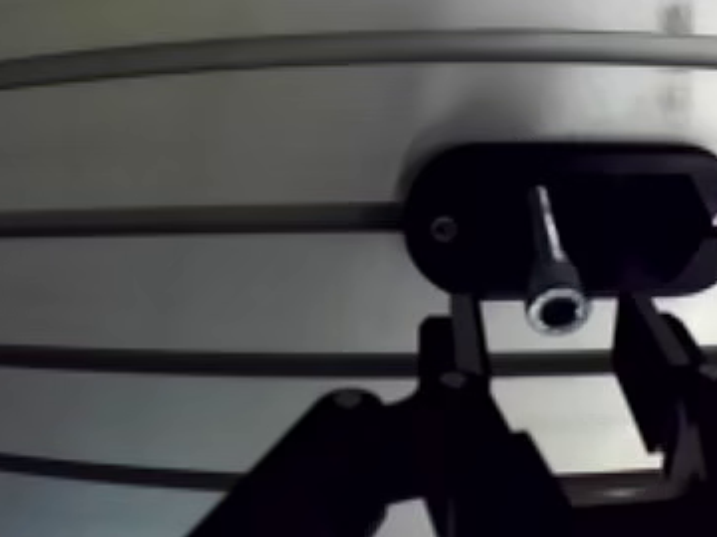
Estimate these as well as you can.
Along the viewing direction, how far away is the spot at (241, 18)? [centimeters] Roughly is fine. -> 21 cm.
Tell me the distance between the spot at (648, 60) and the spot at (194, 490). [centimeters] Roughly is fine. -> 22 cm.
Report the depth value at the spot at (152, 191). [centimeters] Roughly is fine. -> 23 cm.
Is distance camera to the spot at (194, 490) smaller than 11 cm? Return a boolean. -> False
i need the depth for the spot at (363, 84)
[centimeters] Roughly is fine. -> 21 cm.
